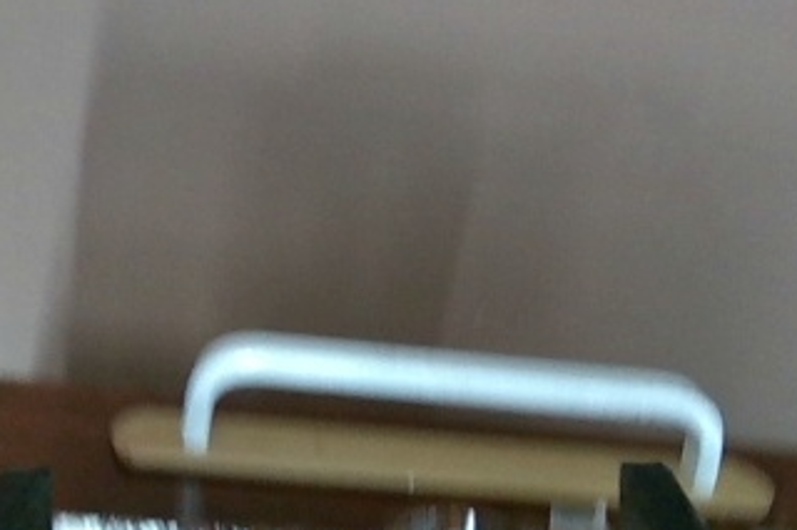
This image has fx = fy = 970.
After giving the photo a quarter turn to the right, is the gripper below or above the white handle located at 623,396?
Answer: Above.
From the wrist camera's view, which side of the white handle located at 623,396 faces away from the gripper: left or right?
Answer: Right.
